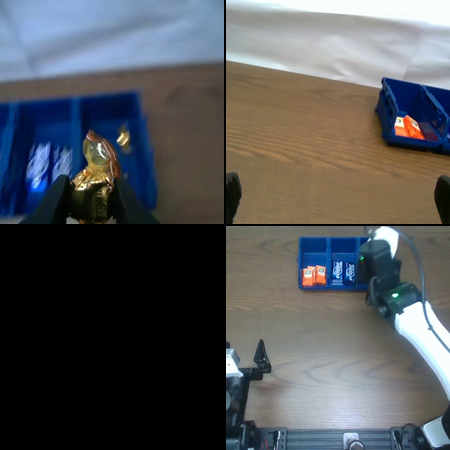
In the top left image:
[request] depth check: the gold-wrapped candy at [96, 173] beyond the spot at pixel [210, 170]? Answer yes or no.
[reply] No.
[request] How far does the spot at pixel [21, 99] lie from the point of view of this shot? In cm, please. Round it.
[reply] 42cm.
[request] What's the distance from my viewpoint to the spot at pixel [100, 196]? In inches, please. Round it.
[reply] 3in.
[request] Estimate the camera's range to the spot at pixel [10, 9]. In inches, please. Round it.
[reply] 12in.
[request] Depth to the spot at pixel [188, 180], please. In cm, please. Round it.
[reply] 33cm.
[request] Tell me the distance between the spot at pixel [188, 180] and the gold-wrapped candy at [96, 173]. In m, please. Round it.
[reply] 0.29m.
